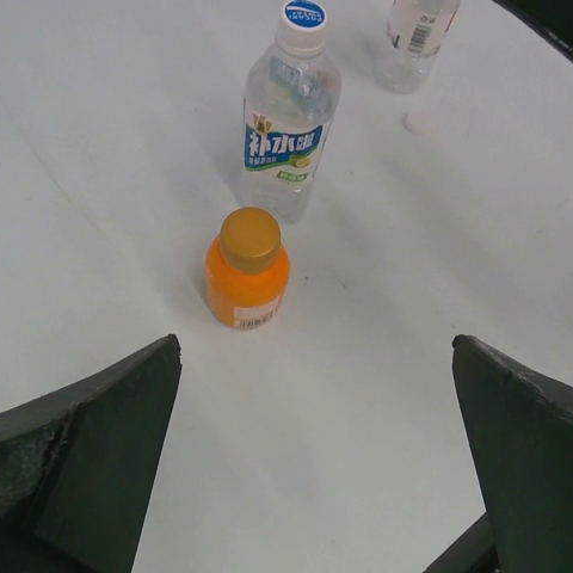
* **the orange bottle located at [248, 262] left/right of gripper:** left
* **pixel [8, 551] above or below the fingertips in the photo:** below
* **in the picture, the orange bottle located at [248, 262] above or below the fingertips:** above
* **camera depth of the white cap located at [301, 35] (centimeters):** 28
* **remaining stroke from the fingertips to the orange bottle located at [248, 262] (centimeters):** 13
